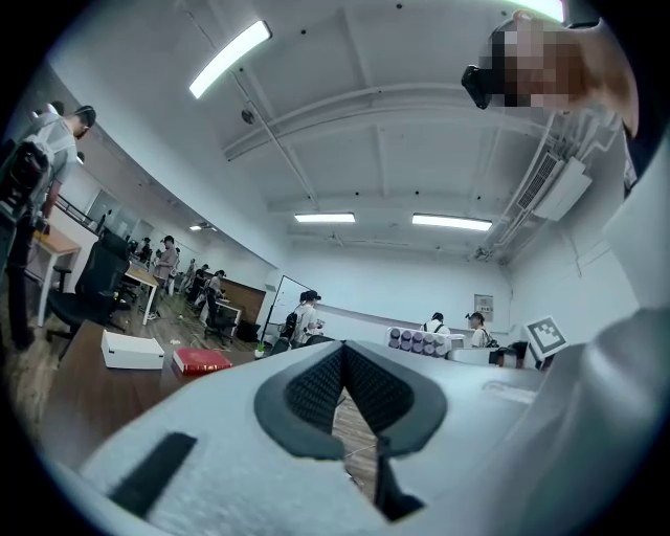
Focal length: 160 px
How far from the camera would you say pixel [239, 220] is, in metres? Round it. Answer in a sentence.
Measured from the camera, pixel [239, 220] is 3.10 m away.
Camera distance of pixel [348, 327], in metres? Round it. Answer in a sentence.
Pixel [348, 327] is at a depth of 3.39 m.
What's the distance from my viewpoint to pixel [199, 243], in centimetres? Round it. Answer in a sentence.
Pixel [199, 243] appears at a camera distance of 593 cm.
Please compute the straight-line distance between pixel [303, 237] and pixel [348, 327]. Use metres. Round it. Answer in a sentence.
The segment joining pixel [303, 237] and pixel [348, 327] has a length of 2.69 m.
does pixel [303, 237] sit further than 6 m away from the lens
Nope
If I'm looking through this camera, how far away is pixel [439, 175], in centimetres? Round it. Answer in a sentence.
Along the camera's viewing axis, pixel [439, 175] is 202 cm out.
